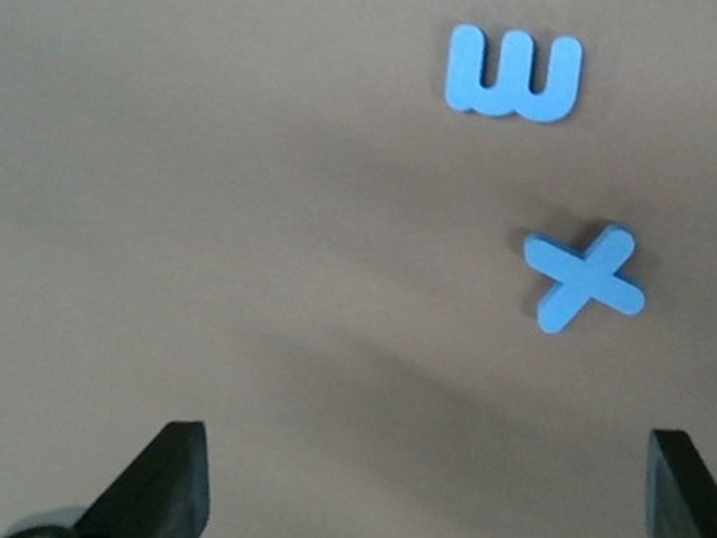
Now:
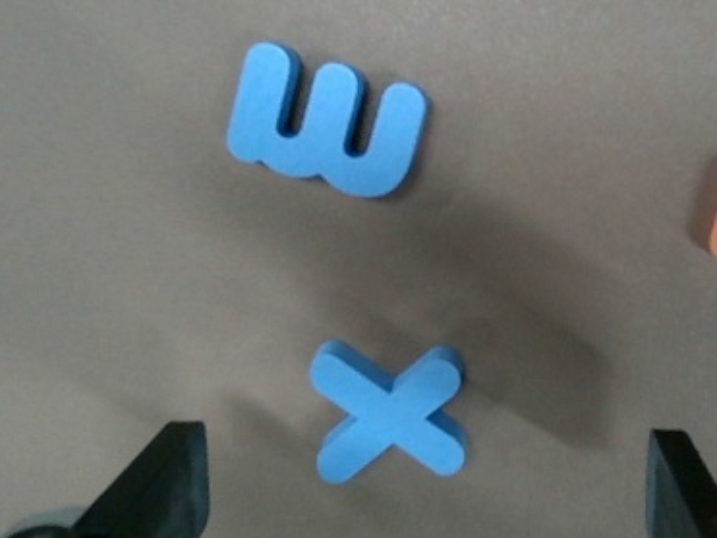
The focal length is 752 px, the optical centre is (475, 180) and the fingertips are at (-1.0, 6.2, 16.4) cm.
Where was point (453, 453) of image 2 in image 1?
[636, 298]
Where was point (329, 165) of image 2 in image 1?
[520, 103]
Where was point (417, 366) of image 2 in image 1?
[601, 238]
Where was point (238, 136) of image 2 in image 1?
[453, 94]
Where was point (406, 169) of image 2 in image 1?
[575, 97]
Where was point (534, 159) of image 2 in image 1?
[663, 76]
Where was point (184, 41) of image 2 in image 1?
[402, 34]
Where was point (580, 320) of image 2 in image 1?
[713, 188]
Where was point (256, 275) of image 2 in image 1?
[476, 192]
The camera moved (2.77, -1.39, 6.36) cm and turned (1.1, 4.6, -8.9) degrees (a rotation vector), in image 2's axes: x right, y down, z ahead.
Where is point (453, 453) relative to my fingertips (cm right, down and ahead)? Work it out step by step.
Match in image 1: (636, 298)
Lens distortion: small
Corrected for the turn = (636, 298) rotated by (-1.1, -4.6, 8.9) degrees = (553, 330)
Disparity in y = 330 - 453 = -123 px
Pixels from centre = 330 - 180 = 150 px
Depth = (focal length · move down - pixels from centre · move ahead) / disparity = (752 · (-1.39) - 150 · 6.36) / (-123) = (-1045.28 - 954) / (-123) = -1999.28 / (-123) = 16.3 cm
Right of the camera = (x - centre x) · depth / focal length = (453 - 475) · 16.3 / 752 = -0.5 cm
Down from the camera = (y - centre y) · depth / focal length = (453 - 180) · 16.3 / 752 = 5.9 cm
Offset = (right, down, depth) - fingertips = (-0.5, 5.9, 16.3) - (-1.0, 6.2, 16.4) = (0.5, -0.3, -0.1) cm
Would closing now pinch that exact spot? yes
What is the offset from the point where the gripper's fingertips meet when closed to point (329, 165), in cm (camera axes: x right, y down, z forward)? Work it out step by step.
Match in image 1: (520, 103)
Lens distortion: small
Corrected for the turn = (520, 103) rotated by (-1.1, -4.6, 8.9) degrees = (470, 121)
Disparity in x = 470 - 329 = 141 px
Pixels from centre = 470 - 475 = -5 px
Depth = (focal length · move right - pixels from centre · move ahead) / disparity = (752 · 2.77 - (-5) · 6.36) / 141 = (2083.04 - (-31.8)) / 141 = 2114.84 / 141 = 15.0 cm
Right of the camera = (x - centre x) · depth / focal length = (329 - 475) · 15.0 / 752 = -2.9 cm
Down from the camera = (y - centre y) · depth / focal length = (165 - 180) · 15.0 / 752 = -0.3 cm
Offset = (right, down, depth) - fingertips = (-2.9, -0.3, 15.0) - (-1.0, 6.2, 16.4) = (-1.9, -6.5, -1.4) cm
Would closing now pinch that exact spot? no
